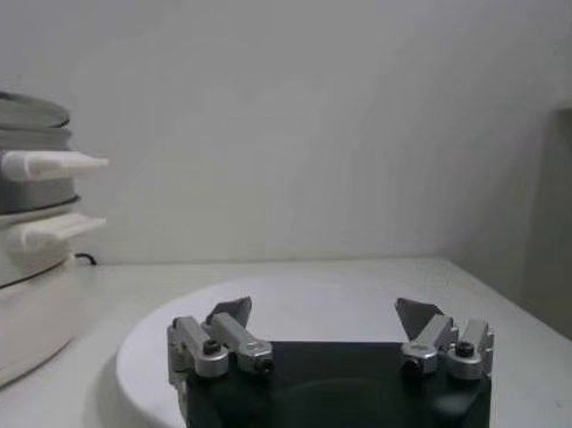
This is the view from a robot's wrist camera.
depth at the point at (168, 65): 64 centimetres.
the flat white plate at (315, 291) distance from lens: 53 centimetres.
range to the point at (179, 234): 69 centimetres.
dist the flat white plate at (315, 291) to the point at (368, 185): 25 centimetres.
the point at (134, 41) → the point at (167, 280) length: 39 centimetres.
